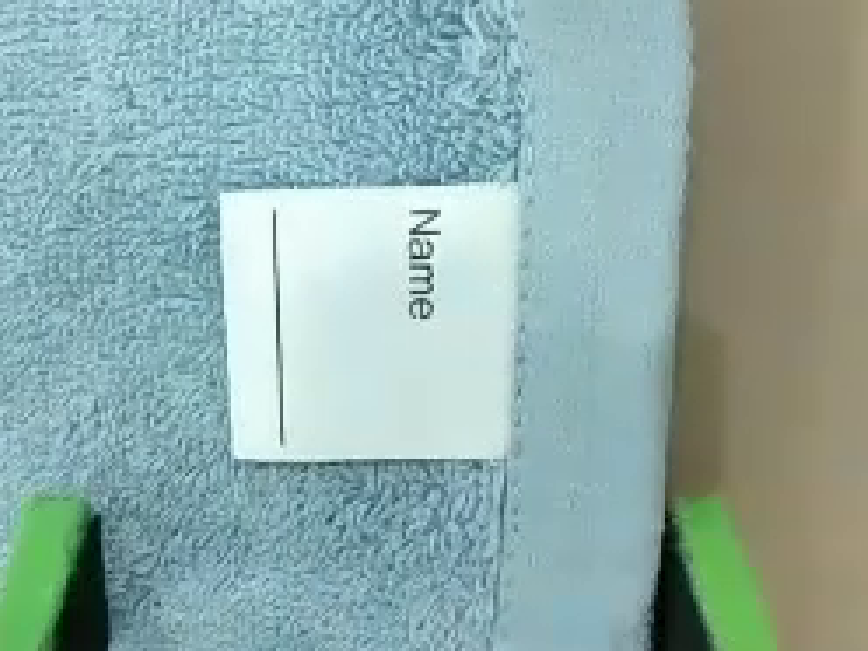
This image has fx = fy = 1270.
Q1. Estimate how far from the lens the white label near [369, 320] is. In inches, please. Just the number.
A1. 6

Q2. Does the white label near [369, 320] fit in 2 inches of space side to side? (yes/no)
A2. yes

